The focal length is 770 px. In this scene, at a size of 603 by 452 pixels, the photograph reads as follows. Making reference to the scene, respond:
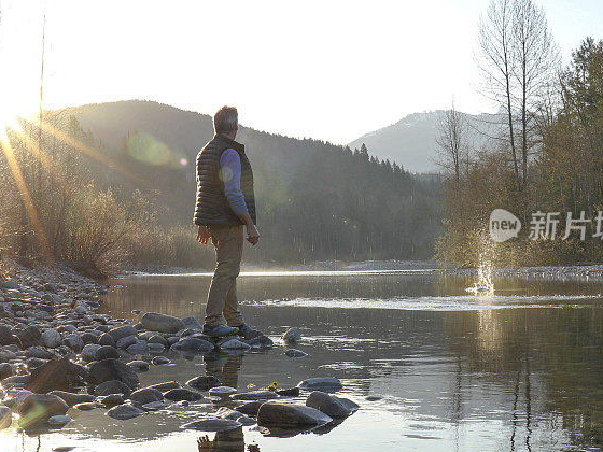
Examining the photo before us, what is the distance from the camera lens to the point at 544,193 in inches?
1420

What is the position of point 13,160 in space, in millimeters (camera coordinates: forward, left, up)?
(18147, 6806, 1539)

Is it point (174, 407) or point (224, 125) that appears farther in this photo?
point (224, 125)

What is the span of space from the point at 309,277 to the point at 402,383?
31.0m

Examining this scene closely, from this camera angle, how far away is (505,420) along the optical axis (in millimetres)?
3704

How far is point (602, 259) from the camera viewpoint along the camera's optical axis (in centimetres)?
3308

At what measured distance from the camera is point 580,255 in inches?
1327

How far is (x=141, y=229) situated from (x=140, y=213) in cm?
2143

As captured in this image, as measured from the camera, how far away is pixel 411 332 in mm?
8368

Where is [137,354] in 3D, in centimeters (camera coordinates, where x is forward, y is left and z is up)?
(717, 153, -120)

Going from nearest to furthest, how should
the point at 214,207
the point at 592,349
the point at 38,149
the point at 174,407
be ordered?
the point at 174,407 → the point at 592,349 → the point at 214,207 → the point at 38,149

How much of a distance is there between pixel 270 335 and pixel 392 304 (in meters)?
5.51

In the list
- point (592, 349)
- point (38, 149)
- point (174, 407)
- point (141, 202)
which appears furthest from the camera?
point (141, 202)

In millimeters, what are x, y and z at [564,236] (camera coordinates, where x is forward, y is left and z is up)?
(34192, -11669, -454)

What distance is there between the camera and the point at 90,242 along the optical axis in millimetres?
25399

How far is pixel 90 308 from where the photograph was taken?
12686 mm

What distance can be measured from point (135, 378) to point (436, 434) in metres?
2.41

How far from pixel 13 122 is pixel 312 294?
790 cm

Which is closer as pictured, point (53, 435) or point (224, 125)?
point (53, 435)

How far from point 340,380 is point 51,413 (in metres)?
1.96

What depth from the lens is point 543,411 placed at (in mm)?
3883

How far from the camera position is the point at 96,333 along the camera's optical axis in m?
8.08

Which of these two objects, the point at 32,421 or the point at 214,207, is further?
the point at 214,207
